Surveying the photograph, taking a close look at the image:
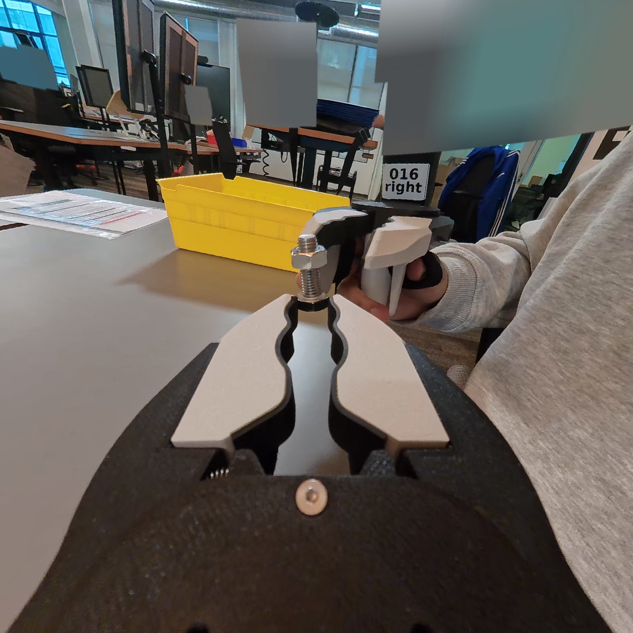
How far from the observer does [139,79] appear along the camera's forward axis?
2.871ft

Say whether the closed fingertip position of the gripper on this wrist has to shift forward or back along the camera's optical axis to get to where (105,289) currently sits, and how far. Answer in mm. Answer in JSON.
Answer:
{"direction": "forward", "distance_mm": 173}

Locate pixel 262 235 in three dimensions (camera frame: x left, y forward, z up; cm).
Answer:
(8.3, 40.8, 12.4)

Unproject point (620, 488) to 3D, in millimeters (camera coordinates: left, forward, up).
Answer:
(-167, 146, -95)

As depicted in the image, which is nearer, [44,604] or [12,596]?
[44,604]

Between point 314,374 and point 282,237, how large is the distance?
23.8cm

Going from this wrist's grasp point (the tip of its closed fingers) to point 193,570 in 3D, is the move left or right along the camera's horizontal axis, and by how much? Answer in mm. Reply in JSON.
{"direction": "left", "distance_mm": 18}

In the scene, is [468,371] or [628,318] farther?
[468,371]

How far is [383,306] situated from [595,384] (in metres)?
0.145

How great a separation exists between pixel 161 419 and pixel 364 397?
54mm

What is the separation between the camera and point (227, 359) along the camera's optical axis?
0.285 feet

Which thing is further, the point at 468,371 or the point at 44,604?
the point at 468,371

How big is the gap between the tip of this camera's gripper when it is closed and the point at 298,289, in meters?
0.251

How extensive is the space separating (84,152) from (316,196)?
228.8 centimetres

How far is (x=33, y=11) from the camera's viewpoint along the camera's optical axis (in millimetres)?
4840

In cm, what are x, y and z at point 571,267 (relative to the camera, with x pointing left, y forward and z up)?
(-19.3, 20.1, 3.7)

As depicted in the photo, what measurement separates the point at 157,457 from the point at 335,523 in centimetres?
4.2

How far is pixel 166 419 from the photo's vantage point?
0.226ft

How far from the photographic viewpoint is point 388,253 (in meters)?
0.133

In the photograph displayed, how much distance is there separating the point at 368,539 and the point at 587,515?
0.195 m

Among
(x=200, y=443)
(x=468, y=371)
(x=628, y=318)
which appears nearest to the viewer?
(x=200, y=443)

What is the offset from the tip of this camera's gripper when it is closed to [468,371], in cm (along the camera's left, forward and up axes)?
(-19.8, 19.9, -8.0)

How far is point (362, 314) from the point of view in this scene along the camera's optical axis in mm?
110

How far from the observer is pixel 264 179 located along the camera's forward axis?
333.4 centimetres

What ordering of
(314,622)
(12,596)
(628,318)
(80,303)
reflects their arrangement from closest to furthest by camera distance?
(314,622) < (12,596) < (628,318) < (80,303)

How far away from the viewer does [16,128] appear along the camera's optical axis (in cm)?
167.8

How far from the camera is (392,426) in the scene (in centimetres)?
6.7
